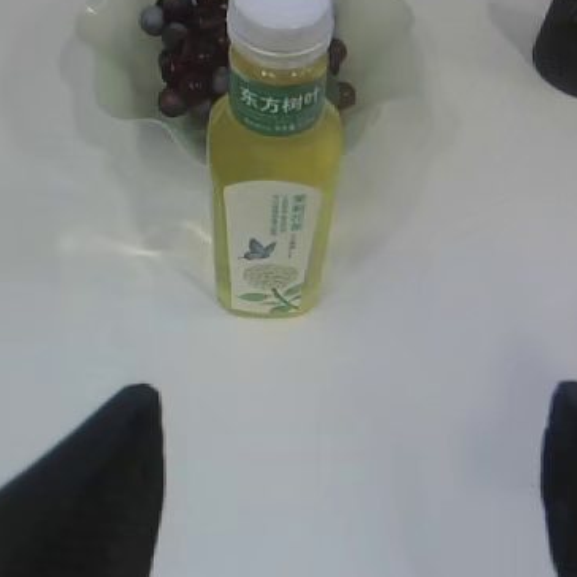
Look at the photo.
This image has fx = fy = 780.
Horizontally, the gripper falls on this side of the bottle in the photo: right
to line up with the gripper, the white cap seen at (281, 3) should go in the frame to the right.
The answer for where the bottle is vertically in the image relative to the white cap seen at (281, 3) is down.
